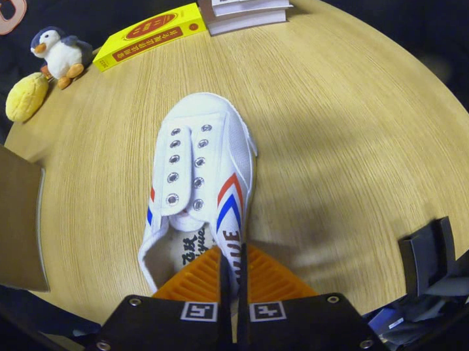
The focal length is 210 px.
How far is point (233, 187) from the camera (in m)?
0.15
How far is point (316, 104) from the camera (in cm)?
21.9
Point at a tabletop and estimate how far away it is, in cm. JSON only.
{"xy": [350, 132], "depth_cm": 19.5}
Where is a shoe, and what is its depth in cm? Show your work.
Position in the image: (200, 177)
Edges: (151, 187), (248, 202)
Apparent span = √((248 - 151)² + (202 - 187)²) = 98 px
True span ≈ 7.3 cm
Distance = focal length × true span / apparent span = 210 × 7.3 / 98 = 15.6 cm
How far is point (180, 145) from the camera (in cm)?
16.8
